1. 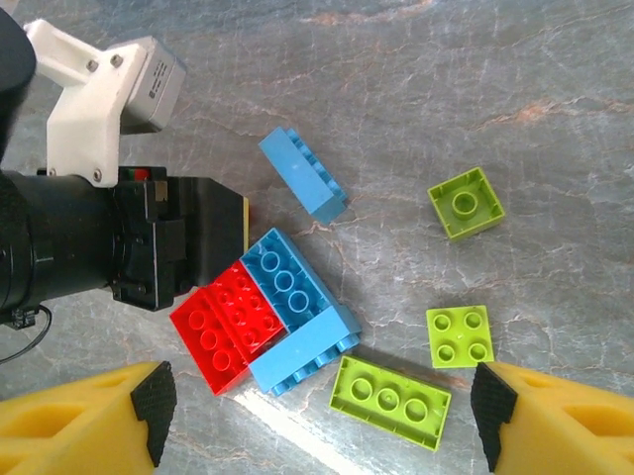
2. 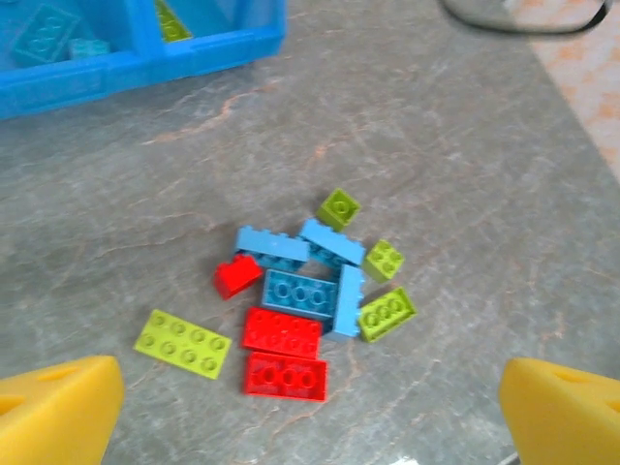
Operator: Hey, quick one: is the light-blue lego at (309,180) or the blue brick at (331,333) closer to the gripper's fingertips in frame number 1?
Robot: the blue brick
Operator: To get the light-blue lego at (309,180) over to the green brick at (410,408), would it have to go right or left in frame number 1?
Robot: right
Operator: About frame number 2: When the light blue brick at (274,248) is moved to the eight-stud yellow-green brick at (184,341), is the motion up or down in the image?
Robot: down
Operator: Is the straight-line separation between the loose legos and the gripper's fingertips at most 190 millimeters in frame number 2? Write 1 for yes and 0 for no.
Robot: 0
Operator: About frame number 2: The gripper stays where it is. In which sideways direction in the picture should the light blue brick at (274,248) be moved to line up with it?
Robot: right
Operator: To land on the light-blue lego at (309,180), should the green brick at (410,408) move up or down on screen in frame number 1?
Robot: up
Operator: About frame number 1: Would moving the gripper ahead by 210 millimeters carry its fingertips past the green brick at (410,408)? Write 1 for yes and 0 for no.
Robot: 1
